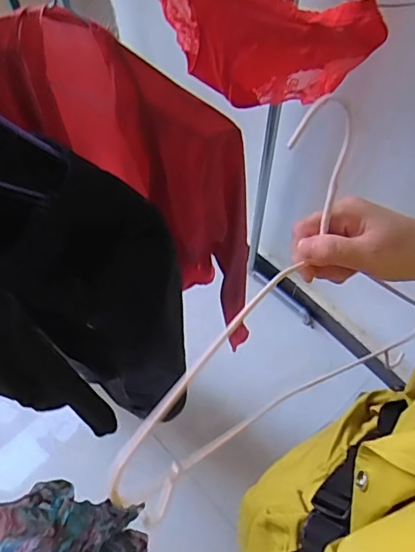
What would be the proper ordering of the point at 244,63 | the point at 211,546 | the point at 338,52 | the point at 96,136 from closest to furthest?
1. the point at 96,136
2. the point at 338,52
3. the point at 244,63
4. the point at 211,546

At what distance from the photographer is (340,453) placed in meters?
0.39

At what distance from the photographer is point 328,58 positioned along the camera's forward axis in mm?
694

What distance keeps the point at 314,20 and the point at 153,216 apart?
35.0 cm

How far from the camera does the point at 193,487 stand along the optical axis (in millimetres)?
1243

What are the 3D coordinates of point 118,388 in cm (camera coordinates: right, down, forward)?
(-18.7, 23.4, 103.5)

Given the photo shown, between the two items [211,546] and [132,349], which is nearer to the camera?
[132,349]

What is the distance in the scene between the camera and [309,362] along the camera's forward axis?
4.119ft

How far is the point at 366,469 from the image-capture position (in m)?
0.30

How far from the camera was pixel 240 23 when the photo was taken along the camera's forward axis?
26.99 inches

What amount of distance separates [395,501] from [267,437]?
3.398 feet

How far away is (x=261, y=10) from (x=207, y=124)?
237 millimetres

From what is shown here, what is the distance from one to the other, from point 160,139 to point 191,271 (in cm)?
35.8

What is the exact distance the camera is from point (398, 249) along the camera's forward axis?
343 millimetres

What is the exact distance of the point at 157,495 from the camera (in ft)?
3.92

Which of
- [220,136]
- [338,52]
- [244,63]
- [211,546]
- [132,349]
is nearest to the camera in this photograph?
[220,136]

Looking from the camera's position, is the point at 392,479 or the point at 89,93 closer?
the point at 392,479

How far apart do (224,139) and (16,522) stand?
41.8 cm

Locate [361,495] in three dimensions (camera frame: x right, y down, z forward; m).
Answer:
(0.089, 0.127, 0.294)

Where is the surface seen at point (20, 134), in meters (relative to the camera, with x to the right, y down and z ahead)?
(-0.174, -0.132, 0.453)

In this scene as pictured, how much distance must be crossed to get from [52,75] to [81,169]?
0.555ft

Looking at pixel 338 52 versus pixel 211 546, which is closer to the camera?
pixel 338 52

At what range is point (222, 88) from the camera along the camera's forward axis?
81.8 cm
